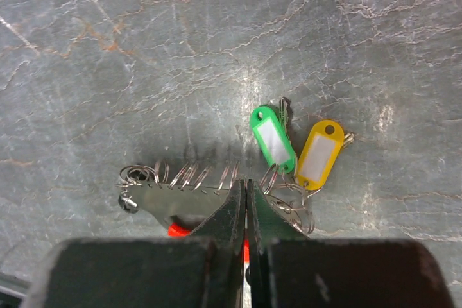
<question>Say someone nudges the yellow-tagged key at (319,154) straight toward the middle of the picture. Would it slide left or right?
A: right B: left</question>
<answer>B</answer>
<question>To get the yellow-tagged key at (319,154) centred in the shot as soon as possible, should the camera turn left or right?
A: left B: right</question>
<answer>B</answer>
